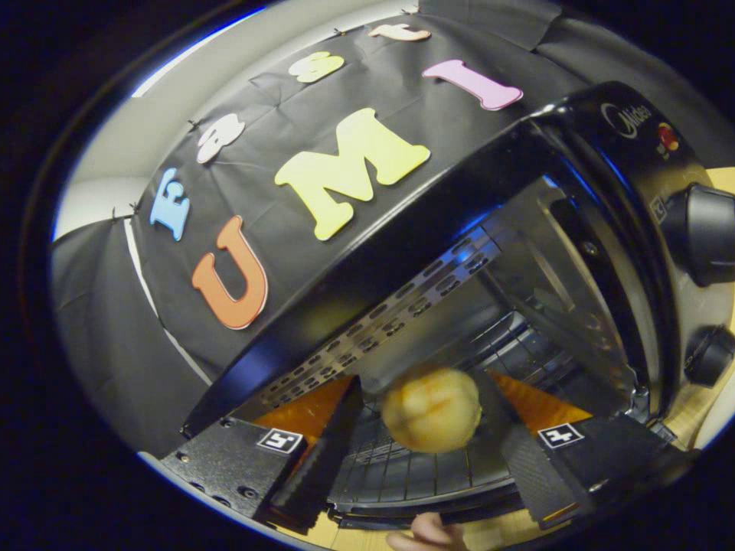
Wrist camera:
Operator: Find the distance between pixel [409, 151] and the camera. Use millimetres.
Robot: 511
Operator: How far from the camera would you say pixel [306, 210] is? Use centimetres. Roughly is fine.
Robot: 59
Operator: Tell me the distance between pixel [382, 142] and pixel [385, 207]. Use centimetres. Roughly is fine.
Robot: 20
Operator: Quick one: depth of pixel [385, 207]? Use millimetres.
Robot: 536
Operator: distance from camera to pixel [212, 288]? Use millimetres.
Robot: 688
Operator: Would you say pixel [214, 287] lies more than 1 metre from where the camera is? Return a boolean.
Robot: false
